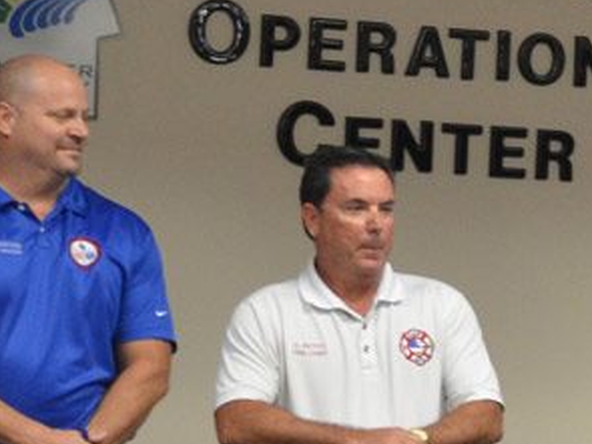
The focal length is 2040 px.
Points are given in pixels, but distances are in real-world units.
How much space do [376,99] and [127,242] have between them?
191 centimetres

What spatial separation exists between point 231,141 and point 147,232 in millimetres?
1596

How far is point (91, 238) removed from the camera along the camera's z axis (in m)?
4.38

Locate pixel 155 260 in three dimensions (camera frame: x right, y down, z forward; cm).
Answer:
(-31, 8, 453)

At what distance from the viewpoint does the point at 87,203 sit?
4.44 metres

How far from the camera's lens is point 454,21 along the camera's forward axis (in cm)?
627

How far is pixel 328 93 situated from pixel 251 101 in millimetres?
234

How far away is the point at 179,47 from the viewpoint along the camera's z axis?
6114 mm

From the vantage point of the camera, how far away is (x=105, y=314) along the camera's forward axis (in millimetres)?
4353

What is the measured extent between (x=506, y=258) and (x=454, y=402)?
1713 mm

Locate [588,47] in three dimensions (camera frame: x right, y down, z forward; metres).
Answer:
(0.91, -0.54, 6.32)

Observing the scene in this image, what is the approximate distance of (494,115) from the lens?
20.5 ft

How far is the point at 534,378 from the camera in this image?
6.27 metres

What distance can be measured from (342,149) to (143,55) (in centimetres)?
144

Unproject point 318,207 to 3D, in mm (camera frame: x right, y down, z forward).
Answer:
(51, -32, 4719)

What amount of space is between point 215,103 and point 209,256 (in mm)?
455

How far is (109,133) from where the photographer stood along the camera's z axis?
19.9ft

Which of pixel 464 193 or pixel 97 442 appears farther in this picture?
pixel 464 193

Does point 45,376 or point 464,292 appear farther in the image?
point 464,292

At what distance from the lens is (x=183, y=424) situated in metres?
6.08

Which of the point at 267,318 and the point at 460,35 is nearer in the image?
the point at 267,318
